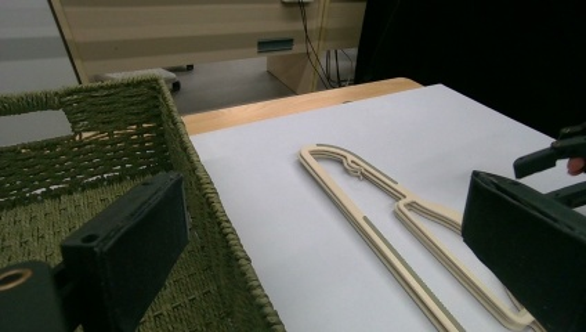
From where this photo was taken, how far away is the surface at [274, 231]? 316 mm
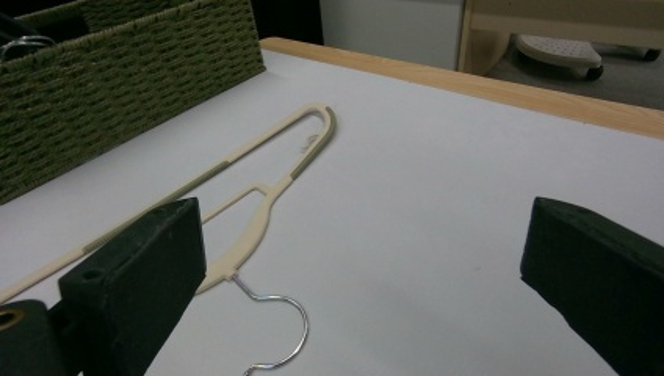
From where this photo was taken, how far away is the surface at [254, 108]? 444 mm
